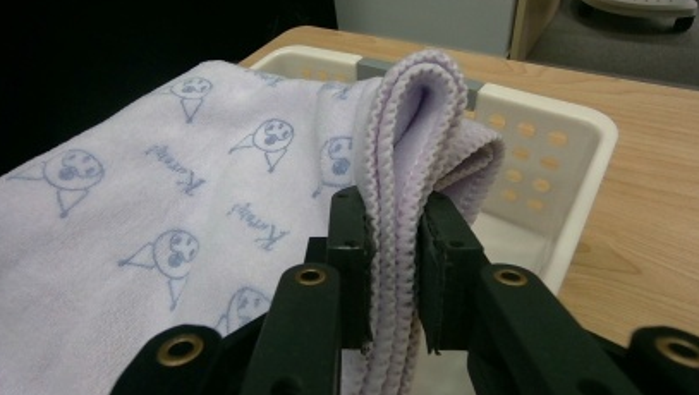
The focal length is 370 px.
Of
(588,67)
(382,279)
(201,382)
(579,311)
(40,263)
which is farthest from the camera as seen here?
(588,67)

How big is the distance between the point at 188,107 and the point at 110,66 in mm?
827

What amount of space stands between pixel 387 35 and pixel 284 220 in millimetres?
1424

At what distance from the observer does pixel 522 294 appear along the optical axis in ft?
0.22

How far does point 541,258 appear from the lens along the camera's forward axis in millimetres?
205

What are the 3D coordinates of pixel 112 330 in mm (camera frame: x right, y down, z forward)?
(-70, 39, 111)

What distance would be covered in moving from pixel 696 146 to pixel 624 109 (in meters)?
0.05

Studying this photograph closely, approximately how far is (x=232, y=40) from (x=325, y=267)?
1.13 m

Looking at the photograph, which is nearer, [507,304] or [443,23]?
[507,304]

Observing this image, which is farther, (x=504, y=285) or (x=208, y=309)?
(x=208, y=309)

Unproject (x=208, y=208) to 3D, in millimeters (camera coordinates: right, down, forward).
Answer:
(-51, 4, 136)

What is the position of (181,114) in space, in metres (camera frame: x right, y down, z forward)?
(-0.074, -0.037, 0.164)

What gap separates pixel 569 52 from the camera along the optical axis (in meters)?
1.35

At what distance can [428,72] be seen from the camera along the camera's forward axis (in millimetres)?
93

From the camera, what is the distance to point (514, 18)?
1.18 metres

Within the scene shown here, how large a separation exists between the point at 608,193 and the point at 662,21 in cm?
166.9

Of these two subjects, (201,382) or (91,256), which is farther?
(91,256)

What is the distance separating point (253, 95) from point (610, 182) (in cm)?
22.7

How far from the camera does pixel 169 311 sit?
111 millimetres

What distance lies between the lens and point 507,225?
224 millimetres

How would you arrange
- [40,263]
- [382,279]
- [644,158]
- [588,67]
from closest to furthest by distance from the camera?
[382,279]
[40,263]
[644,158]
[588,67]

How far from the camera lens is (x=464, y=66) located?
1.163 ft

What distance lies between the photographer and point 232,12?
1021 mm
